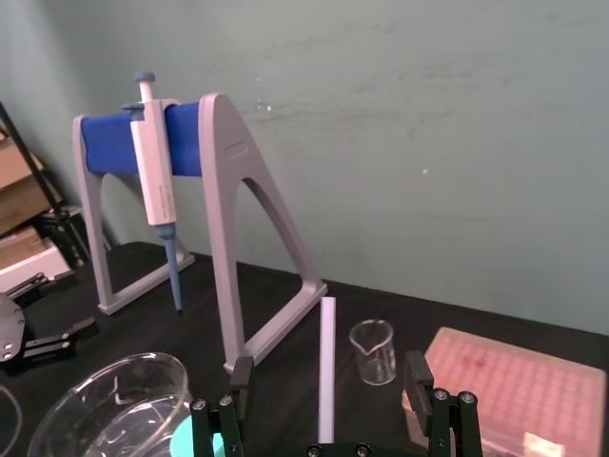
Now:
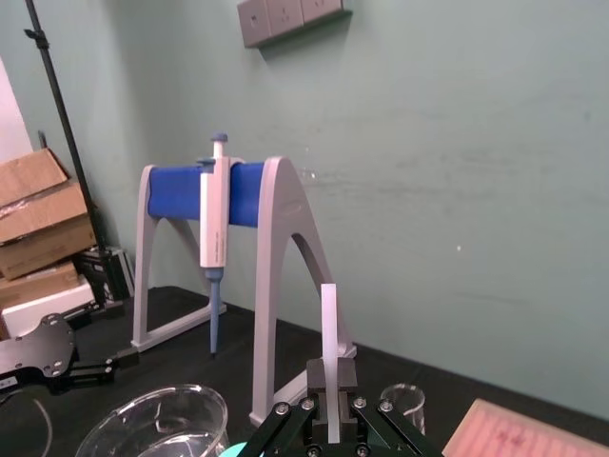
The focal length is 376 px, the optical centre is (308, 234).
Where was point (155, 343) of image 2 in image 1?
[125, 303]
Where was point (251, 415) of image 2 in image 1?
[226, 365]
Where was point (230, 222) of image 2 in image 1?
[174, 173]
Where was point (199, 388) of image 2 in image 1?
[154, 356]
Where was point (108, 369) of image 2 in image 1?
[66, 344]
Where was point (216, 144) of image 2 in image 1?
[142, 85]
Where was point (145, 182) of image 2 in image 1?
[77, 135]
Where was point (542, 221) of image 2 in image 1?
[506, 136]
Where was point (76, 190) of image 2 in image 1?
[18, 149]
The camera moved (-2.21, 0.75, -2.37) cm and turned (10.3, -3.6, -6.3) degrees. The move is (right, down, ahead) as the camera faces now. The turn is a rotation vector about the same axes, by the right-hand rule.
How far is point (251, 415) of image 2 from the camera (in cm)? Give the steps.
In image 1: (226, 365)
Lens distortion: small
With the camera's turn undone = (226, 365) rotated by (-10.3, 3.6, 6.3) degrees = (226, 435)
Disparity in x = 226 − 251 = -25 px
Pixels from centre = 226 − 308 = -82 px
Depth = (focal length × move right − pixels from centre × move ahead) ÷ disparity = (376 × (-2.21) − (-82) × (-2.37)) ÷ (-25) = (-830.96 − 194.34) ÷ (-25) = -1025.3 ÷ (-25) = 41.0 cm
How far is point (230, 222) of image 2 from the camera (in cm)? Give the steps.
In image 1: (174, 173)
Lens distortion: small
With the camera's turn undone = (174, 173) rotated by (-10.3, 3.6, 6.3) degrees = (205, 229)
Disparity in x = 205 − 230 = -25 px
Pixels from centre = 205 − 308 = -103 px
Depth = (focal length × move right − pixels from centre × move ahead) ÷ disparity = (376 × (-2.21) − (-103) × (-2.37)) ÷ (-25) = (-830.96 − 244.11) ÷ (-25) = -1075.07 ÷ (-25) = 43.0 cm
